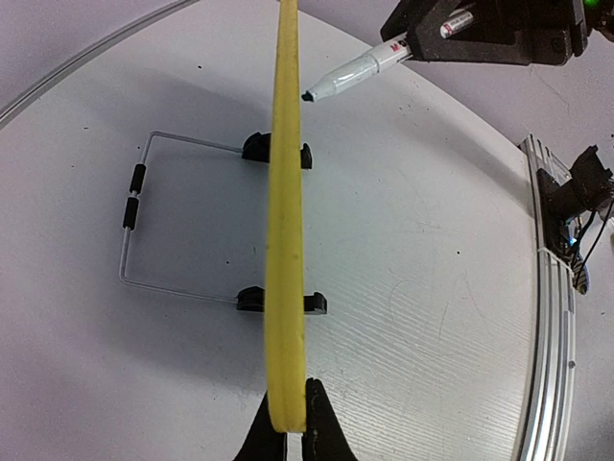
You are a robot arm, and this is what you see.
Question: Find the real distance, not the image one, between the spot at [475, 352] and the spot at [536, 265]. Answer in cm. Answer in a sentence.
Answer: Between the spot at [475, 352] and the spot at [536, 265], the distance is 21.5 cm.

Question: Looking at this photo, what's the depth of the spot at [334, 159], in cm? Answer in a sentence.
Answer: In this image, the depth of the spot at [334, 159] is roughly 37.3 cm.

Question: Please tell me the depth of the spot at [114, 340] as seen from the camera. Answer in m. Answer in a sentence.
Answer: The range from the camera to the spot at [114, 340] is 0.215 m.

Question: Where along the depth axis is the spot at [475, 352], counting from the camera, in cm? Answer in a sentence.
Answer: The estimated depth of the spot at [475, 352] from the camera is 30.3 cm.

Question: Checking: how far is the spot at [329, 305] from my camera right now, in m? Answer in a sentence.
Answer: The depth of the spot at [329, 305] is 0.284 m.

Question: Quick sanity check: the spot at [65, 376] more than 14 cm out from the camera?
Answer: Yep

